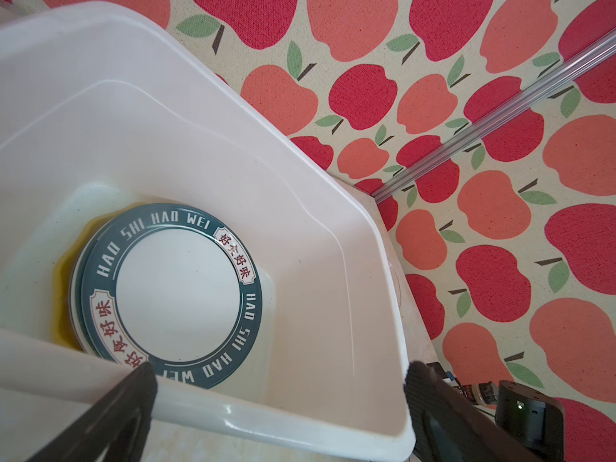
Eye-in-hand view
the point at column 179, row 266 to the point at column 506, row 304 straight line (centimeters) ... 77
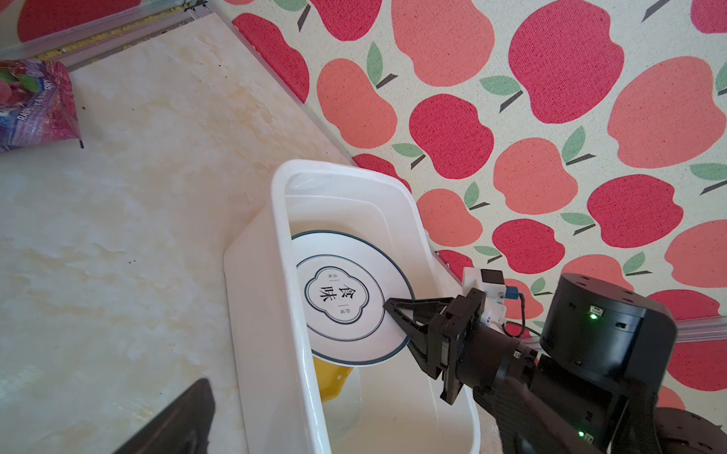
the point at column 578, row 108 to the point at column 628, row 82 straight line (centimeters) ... 7
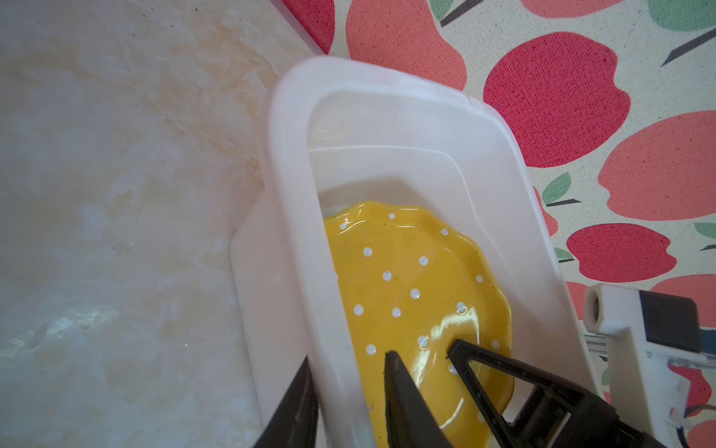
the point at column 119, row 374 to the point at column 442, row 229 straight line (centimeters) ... 25
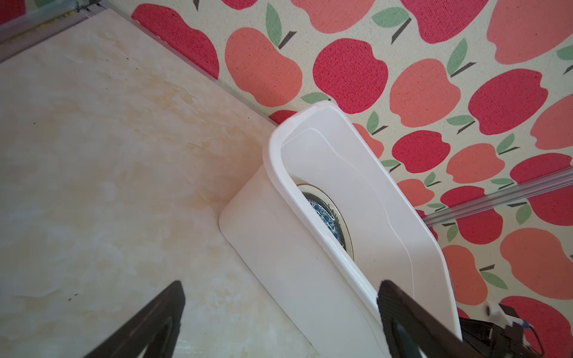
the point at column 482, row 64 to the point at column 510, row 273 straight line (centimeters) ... 61
